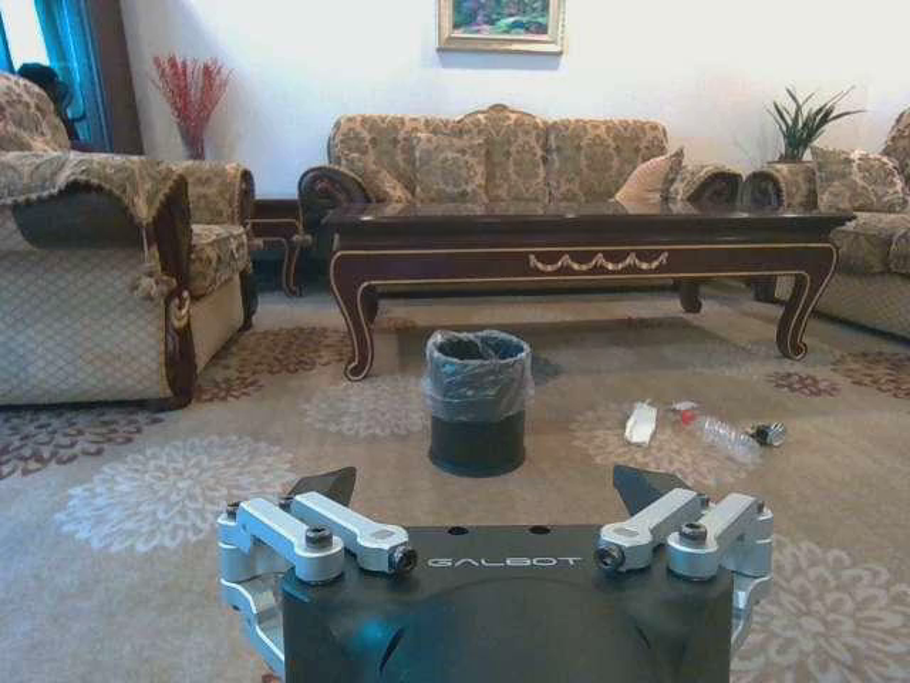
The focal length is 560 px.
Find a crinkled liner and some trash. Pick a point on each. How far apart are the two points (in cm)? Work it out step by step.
Crinkled liner: pixel (478, 380), depth ≈ 115.9 cm
Trash: pixel (643, 420), depth ≈ 144.3 cm
Difference across the image ≈ 45.1 cm
Depth difference = 144.3 - 115.9 = 28.4 cm
Straight-line distance = √(difference across the image² + depth difference²) = √(45.1² + 28.4²) = 53.3 cm
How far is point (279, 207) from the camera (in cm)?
280.2
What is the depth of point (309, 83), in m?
3.394
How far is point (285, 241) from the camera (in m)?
2.862
